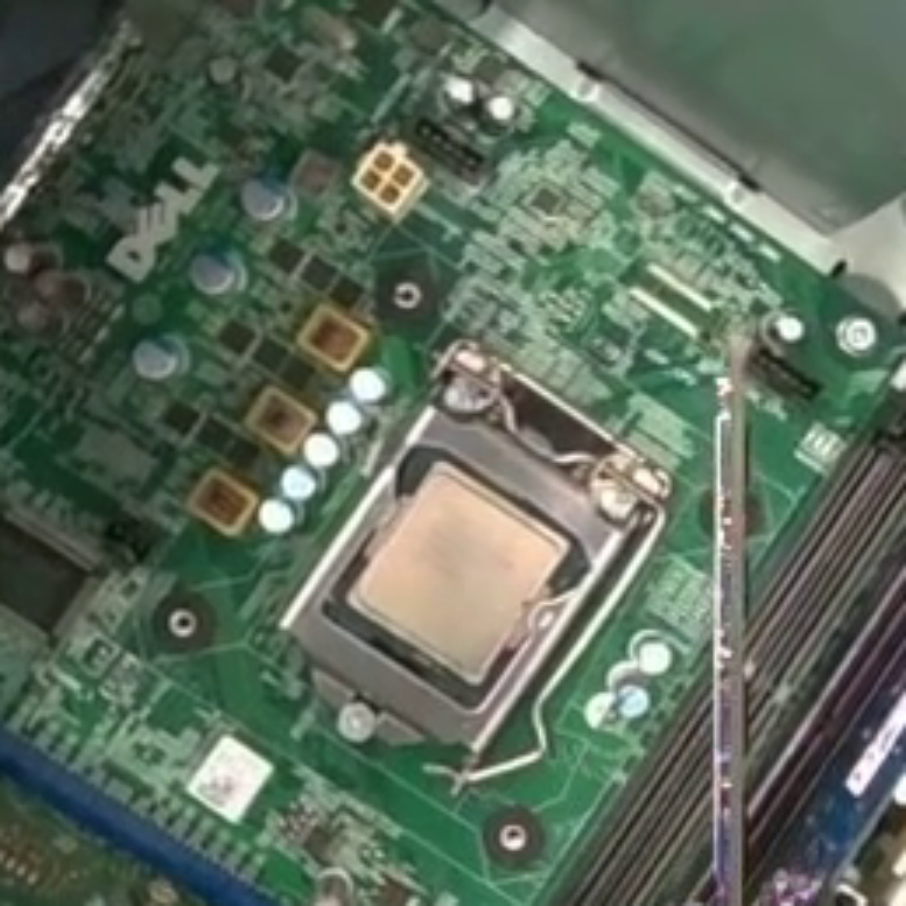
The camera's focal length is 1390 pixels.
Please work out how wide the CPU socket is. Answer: 4.9 cm
